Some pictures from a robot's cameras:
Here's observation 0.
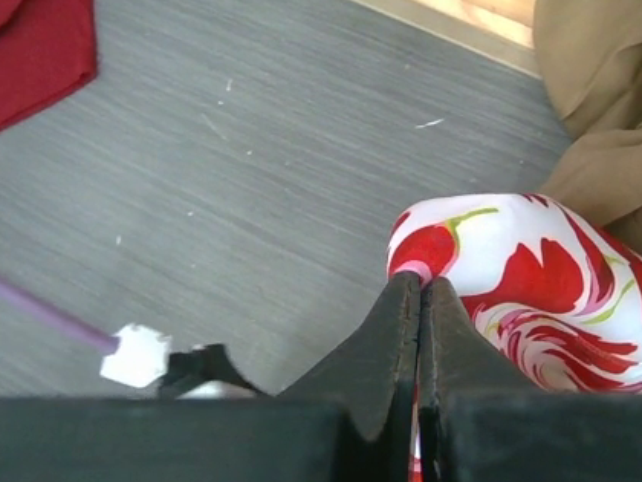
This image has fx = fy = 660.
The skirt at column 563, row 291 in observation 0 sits 21 centimeters from the camera.
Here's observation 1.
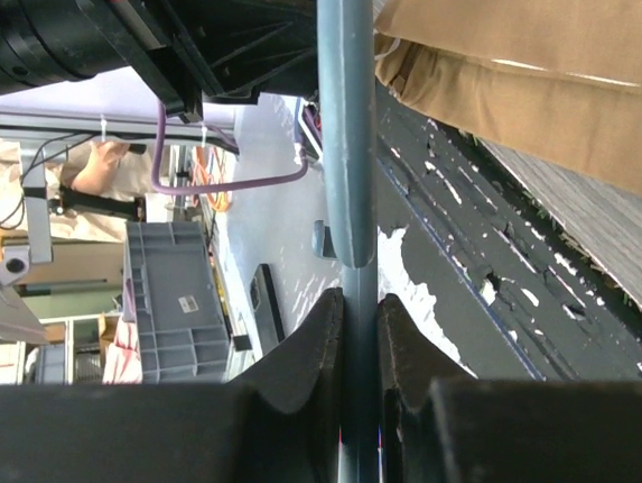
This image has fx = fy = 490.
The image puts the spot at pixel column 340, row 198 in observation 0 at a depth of 56 centimeters.
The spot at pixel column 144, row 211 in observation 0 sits 61 centimeters from the camera.
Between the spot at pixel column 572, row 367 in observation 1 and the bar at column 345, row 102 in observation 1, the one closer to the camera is the bar at column 345, row 102 in observation 1.
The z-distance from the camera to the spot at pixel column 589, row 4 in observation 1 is 20 centimeters.
